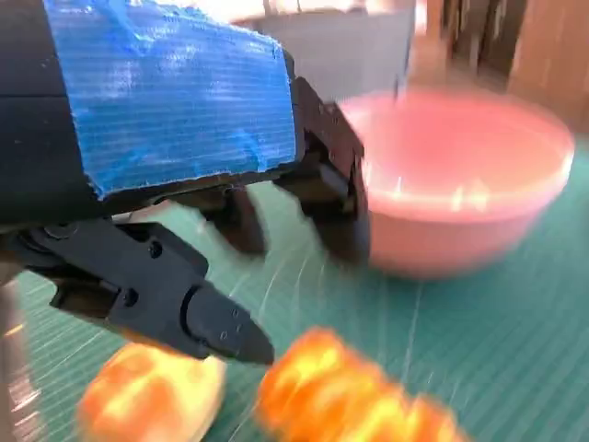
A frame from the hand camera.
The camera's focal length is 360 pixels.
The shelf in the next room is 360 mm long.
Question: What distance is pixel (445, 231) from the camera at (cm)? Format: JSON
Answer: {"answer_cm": 22.2}

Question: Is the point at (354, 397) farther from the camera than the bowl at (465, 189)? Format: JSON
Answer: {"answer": false}

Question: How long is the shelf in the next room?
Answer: The shelf in the next room is 360 mm long.

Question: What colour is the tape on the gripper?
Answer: The tape on the gripper is blue.

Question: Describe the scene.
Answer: A black robotic gripper reaches over a surface with thin lines on it. A rounded item and a bumpy, elongated item lie below the gripper, with a bowl behind them. The picture is blurry, and the background is hard to make out.

